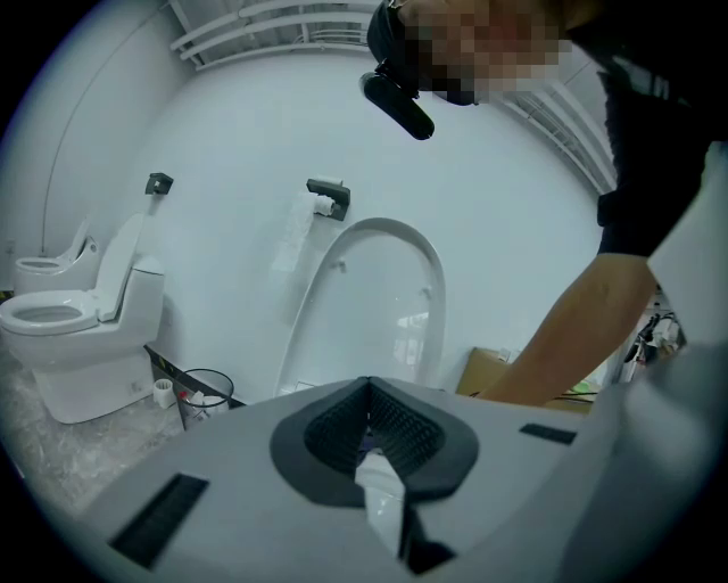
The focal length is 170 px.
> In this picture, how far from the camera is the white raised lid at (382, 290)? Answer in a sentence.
The estimated depth of the white raised lid at (382, 290) from the camera is 45.8 cm.
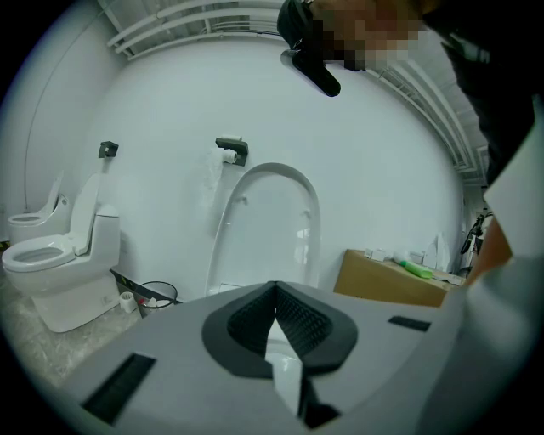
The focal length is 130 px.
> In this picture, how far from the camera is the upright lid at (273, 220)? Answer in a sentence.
The estimated depth of the upright lid at (273, 220) from the camera is 48.1 cm.
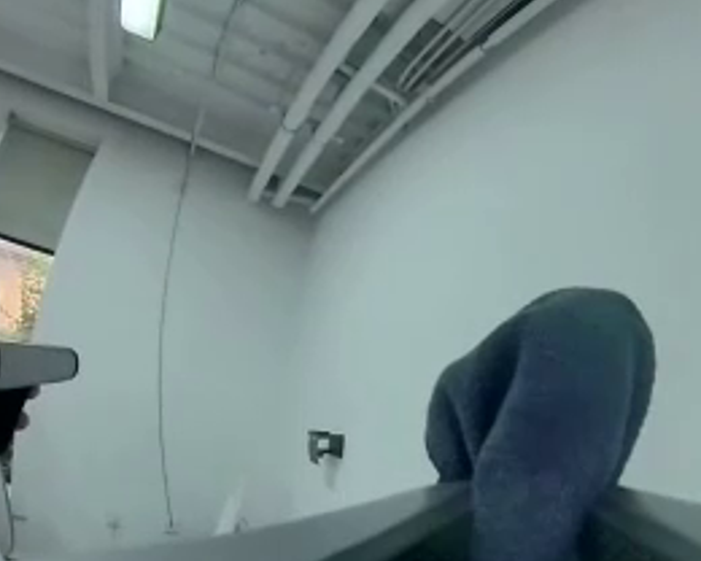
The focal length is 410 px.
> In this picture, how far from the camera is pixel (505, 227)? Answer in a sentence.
The estimated depth of pixel (505, 227) from the camera is 103.2 cm.
